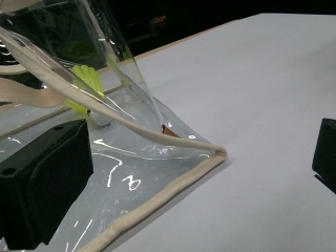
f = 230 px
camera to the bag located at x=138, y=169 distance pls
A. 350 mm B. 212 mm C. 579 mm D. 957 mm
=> B
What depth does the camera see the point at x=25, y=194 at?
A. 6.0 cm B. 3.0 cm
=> A
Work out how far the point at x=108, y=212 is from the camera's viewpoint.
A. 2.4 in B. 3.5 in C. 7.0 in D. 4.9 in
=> C
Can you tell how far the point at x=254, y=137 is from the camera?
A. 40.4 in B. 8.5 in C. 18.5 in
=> B
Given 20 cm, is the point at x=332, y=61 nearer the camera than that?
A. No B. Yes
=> A
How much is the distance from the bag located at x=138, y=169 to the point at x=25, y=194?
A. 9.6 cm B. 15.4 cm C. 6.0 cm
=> B
